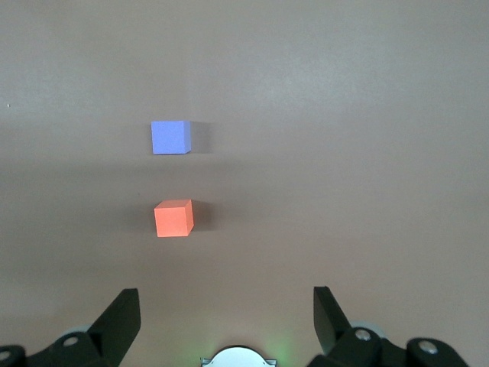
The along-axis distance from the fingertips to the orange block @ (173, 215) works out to four hundred sixteen millimetres.
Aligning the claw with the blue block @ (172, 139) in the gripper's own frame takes one hundred twenty-two millimetres to the left and ninety-eight millimetres up.
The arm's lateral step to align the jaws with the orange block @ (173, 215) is one hundred twenty-eight millimetres to the left.
